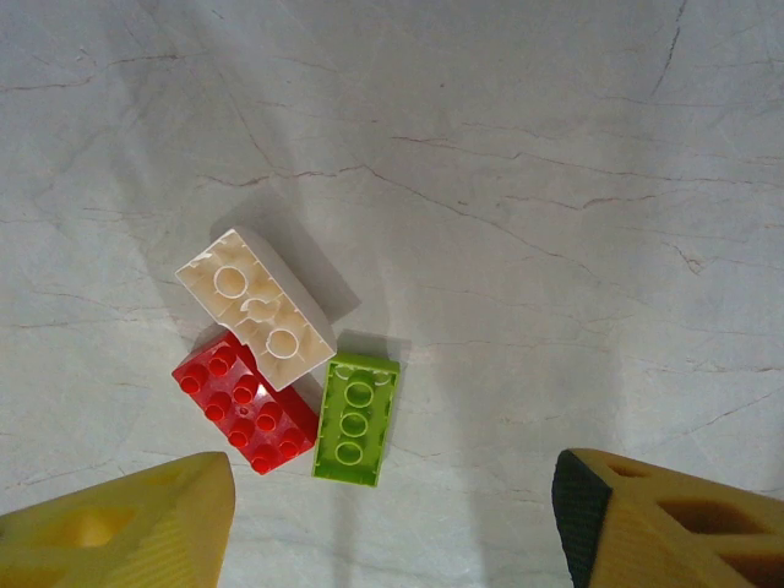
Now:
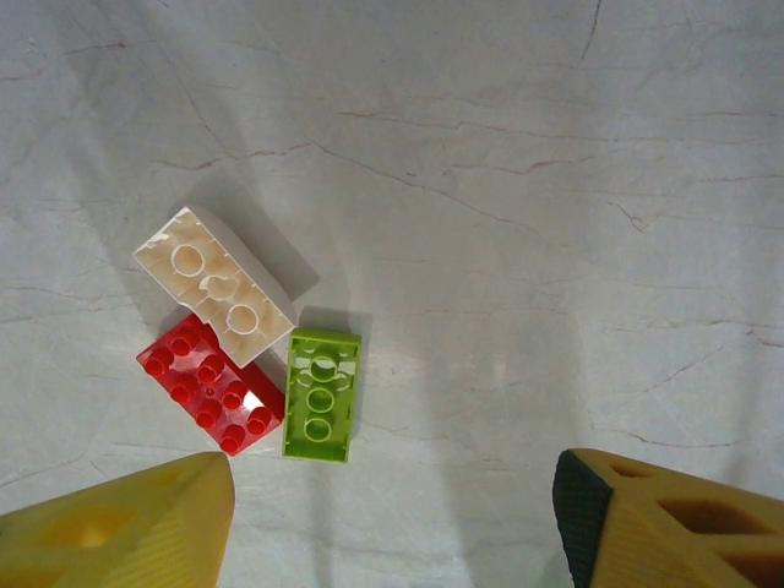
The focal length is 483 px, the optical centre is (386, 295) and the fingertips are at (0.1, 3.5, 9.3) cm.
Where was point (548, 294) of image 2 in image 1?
[593, 332]
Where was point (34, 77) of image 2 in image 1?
[83, 85]
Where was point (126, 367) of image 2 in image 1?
[159, 378]
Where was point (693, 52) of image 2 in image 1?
[772, 92]
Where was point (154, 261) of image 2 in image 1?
[196, 280]
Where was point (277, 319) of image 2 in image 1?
[317, 344]
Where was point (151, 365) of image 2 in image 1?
[187, 383]
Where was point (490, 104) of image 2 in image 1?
[551, 136]
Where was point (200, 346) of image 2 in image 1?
[236, 365]
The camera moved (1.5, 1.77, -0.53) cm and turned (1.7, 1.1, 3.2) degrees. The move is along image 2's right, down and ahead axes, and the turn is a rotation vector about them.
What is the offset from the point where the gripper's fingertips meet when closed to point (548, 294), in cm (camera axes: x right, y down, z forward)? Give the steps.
In image 1: (593, 332)
Lens distortion: small
Without the rotation = (593, 332) rotated by (-1.7, -1.1, -3.2) degrees = (585, 335)
Disparity in y = 335 - 294 = 41 px
Pixels from centre = 335 - 295 = 40 px
Depth = (focal length * move down - pixels from centre * move ahead) / disparity = (483 * 1.77 - 40 * (-0.53)) / 41 = (854.91 - (-21.2)) / 41 = 876.11 / 41 = 21.4 cm
Right of the camera = (x - centre x) * depth / focal length = (548 - 386) * 21.4 / 483 = 7.2 cm
Down from the camera = (y - centre y) * depth / focal length = (294 - 295) * 21.4 / 483 = 0.0 cm
From the fingertips = (right, down, depth) - fingertips = (7.2, 0.0, 21.4) - (0.1, 3.5, 9.3) = (7.1, -3.5, 12.1) cm
Would closing now pinch that exact spot? no
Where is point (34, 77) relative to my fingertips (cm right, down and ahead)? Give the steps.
In image 1: (83, 85)
Lens distortion: small
Without the rotation = (83, 85) rotated by (-1.7, -1.1, -3.2) degrees = (63, 117)
Disparity in y = 117 - 77 = 40 px
Pixels from centre = 117 - 295 = -178 px
Depth = (focal length * move down - pixels from centre * move ahead) / disparity = (483 * 1.77 - (-178) * (-0.53)) / 40 = (854.91 - 94.34) / 40 = 760.57 / 40 = 19.0 cm
Right of the camera ~ -14.0 cm
Down from the camera ~ -8.7 cm
From the fingertips = (right, down, depth) - fingertips = (-14.0, -8.7, 19.0) - (0.1, 3.5, 9.3) = (-14.1, -12.2, 9.7) cm
Would closing now pinch that exact spot? no
